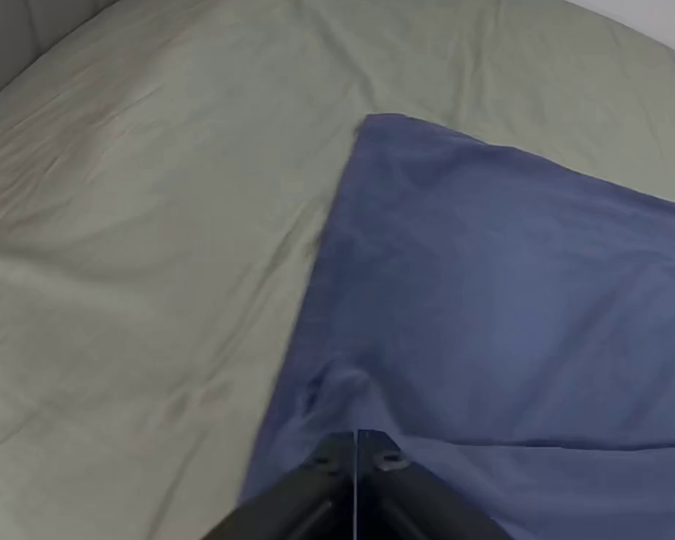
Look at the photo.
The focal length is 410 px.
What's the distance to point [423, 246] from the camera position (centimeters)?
I'd estimate 28 cm.
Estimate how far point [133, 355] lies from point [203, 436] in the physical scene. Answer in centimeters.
It's about 6 cm.
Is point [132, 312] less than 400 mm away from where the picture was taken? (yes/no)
yes
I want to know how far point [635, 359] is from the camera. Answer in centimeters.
That's 25 cm.
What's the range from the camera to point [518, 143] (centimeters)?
Its depth is about 37 cm.
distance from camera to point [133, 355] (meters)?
Point [133, 355] sits about 0.22 m away.
